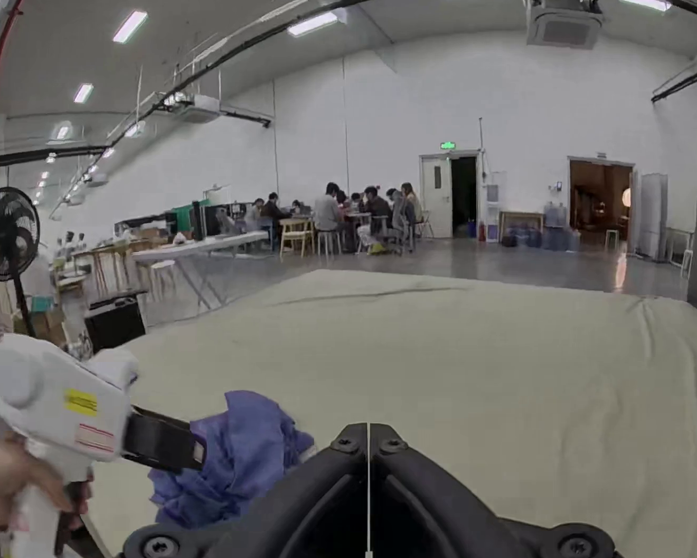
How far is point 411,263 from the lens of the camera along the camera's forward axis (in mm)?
4380

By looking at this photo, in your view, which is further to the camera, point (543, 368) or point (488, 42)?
point (488, 42)

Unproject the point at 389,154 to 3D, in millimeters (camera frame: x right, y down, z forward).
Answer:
(994, -3107, 7006)

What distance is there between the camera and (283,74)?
771.8 centimetres

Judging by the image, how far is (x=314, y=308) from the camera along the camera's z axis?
1030 mm

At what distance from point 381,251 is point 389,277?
384.7cm

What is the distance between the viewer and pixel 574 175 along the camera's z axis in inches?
212.58

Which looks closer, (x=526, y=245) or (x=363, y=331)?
(x=363, y=331)

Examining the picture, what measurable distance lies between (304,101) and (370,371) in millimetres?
9005

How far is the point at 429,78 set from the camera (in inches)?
238.19

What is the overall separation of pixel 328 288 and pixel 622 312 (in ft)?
3.84

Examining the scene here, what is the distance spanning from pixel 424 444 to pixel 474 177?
23.937 feet

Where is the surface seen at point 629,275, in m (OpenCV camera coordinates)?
(4.238, -0.128, 3.202)

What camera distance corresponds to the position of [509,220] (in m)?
5.67

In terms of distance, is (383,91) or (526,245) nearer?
(526,245)

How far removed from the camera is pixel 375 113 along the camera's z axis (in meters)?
6.91

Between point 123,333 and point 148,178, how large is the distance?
10633mm

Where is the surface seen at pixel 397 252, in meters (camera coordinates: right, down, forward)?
(0.852, -0.466, 5.139)

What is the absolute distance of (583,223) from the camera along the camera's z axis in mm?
5838

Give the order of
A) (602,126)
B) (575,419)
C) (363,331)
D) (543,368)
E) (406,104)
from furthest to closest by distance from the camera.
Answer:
(406,104) → (602,126) → (363,331) → (543,368) → (575,419)

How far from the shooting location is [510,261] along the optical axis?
427.7cm

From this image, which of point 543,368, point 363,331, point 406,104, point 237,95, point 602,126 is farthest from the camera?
point 237,95

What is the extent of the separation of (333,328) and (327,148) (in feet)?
25.75
